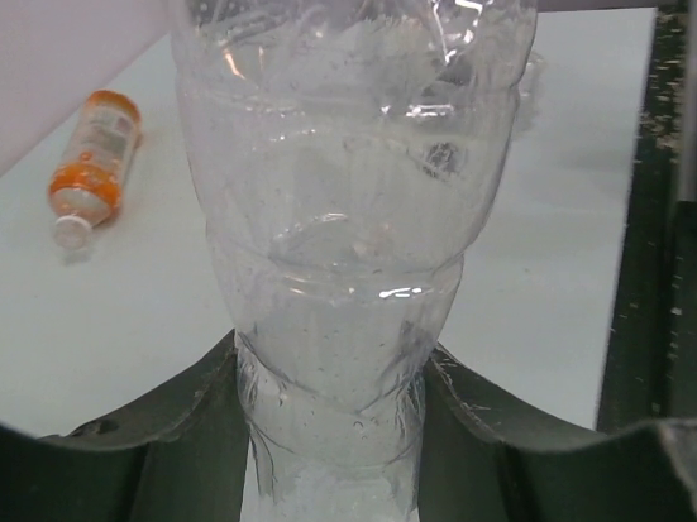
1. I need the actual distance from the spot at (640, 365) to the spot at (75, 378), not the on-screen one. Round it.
39 cm
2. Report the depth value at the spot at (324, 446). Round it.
9 cm
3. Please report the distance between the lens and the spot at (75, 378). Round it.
37 cm
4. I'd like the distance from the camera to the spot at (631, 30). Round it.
52 cm
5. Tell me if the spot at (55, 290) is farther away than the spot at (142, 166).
no
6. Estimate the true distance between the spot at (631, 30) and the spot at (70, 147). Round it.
59 cm
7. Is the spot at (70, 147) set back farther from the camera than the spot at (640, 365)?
yes
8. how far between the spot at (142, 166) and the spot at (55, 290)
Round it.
18 cm
